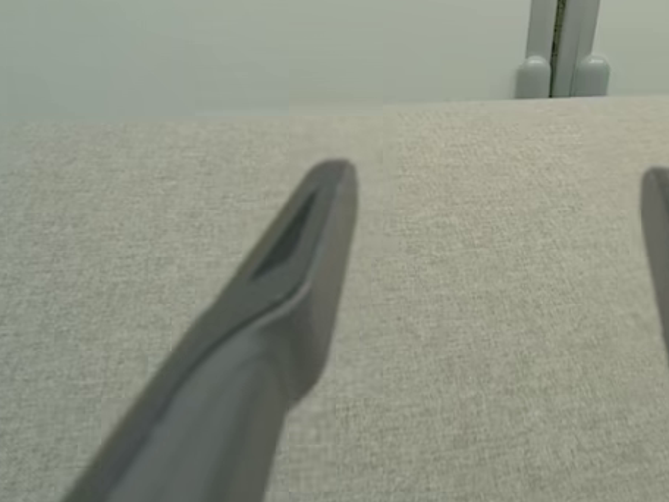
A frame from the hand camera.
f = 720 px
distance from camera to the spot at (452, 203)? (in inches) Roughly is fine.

12

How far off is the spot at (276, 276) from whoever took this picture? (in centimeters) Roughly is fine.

9

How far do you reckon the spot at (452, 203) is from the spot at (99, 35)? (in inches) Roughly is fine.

21

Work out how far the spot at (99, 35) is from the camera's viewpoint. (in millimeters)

739

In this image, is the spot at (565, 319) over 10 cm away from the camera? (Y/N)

Y.

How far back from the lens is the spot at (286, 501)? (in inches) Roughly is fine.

8

